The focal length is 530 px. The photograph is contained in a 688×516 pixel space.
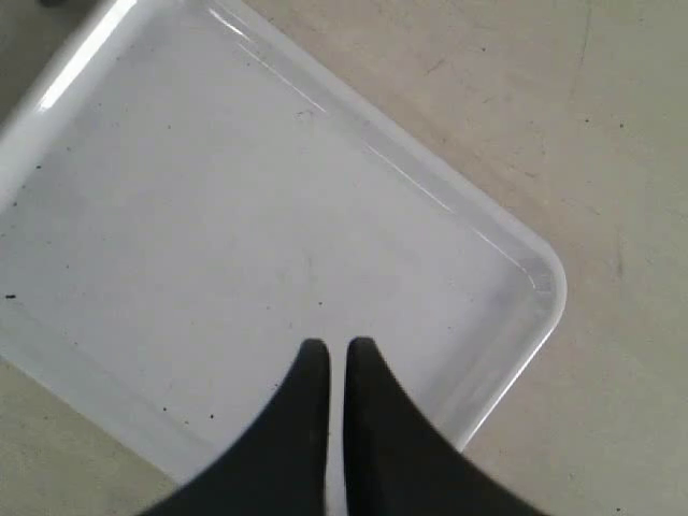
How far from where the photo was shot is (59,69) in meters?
0.24

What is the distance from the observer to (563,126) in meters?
0.26

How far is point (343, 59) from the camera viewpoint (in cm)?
25.4

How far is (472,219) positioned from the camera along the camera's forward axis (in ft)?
0.85

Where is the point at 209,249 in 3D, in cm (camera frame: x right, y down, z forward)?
(-6.4, 0.7, 25.5)

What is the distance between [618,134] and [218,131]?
19.4cm

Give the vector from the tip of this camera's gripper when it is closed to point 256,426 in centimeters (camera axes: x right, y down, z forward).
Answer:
(-1.3, -0.3, -3.9)

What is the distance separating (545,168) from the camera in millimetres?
260

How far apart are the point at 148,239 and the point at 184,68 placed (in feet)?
0.27

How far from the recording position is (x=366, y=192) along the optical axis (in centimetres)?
25.7

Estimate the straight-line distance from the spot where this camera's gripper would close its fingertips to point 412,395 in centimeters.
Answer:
15.3

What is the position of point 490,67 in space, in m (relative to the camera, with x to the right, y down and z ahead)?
(0.072, -0.081, 0.257)

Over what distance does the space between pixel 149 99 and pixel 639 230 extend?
0.803ft

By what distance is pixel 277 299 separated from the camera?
257mm

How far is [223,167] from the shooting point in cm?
25.4

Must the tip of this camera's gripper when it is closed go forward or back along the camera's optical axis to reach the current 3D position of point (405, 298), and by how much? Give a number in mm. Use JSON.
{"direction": "forward", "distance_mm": 140}

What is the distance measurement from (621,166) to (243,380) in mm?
212

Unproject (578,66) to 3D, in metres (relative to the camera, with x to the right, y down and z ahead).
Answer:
(0.114, -0.082, 0.259)

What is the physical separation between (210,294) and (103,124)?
0.310ft

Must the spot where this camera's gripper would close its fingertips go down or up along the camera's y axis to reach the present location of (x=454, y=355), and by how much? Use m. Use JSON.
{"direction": "down", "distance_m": 0.027}

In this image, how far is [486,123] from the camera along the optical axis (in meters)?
0.26

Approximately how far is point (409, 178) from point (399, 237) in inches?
1.13
